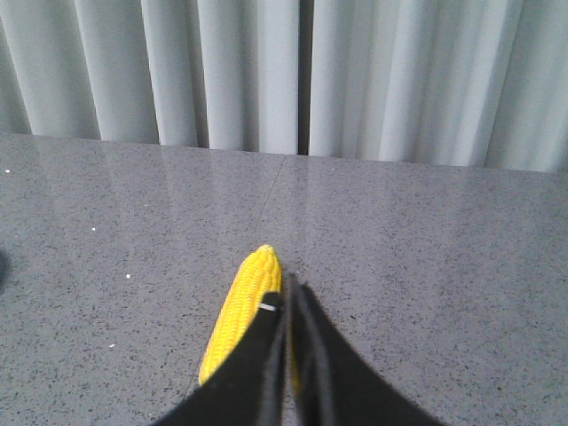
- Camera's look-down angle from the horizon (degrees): 31
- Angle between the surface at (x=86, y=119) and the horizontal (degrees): 87
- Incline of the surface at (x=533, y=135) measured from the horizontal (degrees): 90
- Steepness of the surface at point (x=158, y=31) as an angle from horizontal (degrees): 89
